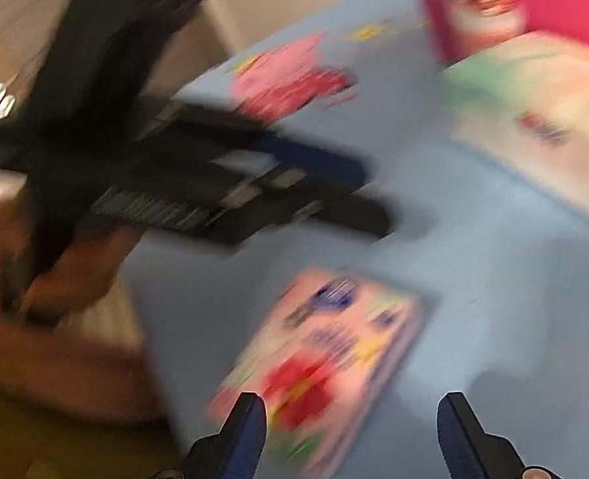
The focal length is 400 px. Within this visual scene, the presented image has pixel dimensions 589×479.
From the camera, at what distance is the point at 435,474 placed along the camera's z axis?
10.6 centimetres

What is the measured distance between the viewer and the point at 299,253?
20.1 cm

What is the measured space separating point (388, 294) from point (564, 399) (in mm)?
82

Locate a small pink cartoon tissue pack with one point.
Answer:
[330, 362]

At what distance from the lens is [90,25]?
9.2cm

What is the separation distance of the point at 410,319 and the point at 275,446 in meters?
0.072

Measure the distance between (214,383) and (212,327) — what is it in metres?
0.032

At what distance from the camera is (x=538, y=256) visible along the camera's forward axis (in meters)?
0.144

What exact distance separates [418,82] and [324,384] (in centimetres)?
24.0

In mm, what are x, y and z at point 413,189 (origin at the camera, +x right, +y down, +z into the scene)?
(61, -27, 200)

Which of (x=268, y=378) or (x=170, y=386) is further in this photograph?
(x=170, y=386)

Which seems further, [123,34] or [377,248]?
[377,248]

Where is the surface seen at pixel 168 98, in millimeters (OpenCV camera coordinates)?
(-60, -66, 172)

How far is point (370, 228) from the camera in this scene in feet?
0.469

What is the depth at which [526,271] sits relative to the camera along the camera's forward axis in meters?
0.142

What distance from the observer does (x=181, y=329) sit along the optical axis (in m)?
0.199

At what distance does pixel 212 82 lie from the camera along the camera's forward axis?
0.468 metres

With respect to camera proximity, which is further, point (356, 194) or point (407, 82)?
point (407, 82)
